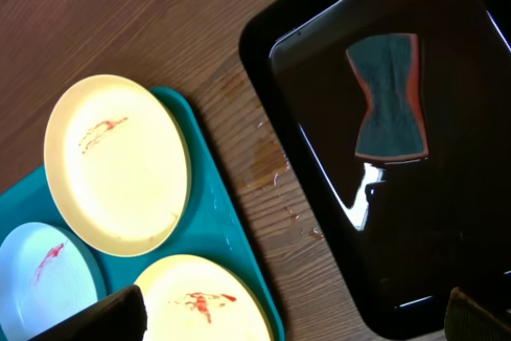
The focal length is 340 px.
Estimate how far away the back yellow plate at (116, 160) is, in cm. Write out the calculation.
True size ≈ 18.3 cm
Edge pixels: (76, 84), (157, 246)
Size in the image = √((157 − 76)² + (246 − 84)²) = 181 px
Depth = focal length × true size / size in the image = 340 × 18.3 / 181 = 34.4 cm
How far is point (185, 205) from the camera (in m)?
0.325
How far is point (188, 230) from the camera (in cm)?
34.6
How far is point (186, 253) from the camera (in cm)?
34.8
